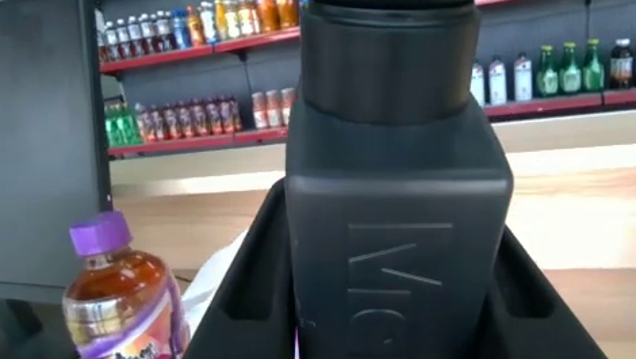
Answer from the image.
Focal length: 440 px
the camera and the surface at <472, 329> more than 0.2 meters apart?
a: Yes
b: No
b
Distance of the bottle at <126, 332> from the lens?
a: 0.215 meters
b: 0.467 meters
a
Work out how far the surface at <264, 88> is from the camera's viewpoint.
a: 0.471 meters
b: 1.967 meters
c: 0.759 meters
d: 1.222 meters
b
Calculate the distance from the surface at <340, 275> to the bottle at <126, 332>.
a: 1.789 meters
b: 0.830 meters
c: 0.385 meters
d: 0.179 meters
d
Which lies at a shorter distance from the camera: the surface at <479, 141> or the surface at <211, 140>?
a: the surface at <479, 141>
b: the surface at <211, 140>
a
